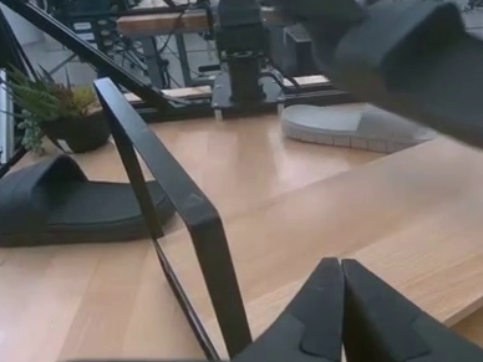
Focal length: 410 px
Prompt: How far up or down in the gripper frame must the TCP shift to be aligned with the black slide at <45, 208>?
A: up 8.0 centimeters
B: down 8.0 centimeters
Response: B

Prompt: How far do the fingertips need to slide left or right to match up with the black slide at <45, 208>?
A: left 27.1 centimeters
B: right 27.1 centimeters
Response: A

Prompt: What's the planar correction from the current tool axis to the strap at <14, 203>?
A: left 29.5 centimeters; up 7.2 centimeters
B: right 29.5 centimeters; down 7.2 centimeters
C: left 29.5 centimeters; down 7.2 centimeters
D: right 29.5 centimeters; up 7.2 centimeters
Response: C

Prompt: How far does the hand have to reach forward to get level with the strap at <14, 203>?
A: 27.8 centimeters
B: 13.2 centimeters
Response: A

